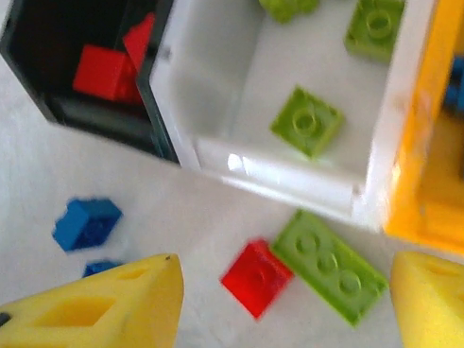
- How long does the long green brick at <307, 248> measure from end to end?
- 6.3 cm
- I need the width of the long green brick at <307, 248>.
- 3.0 cm
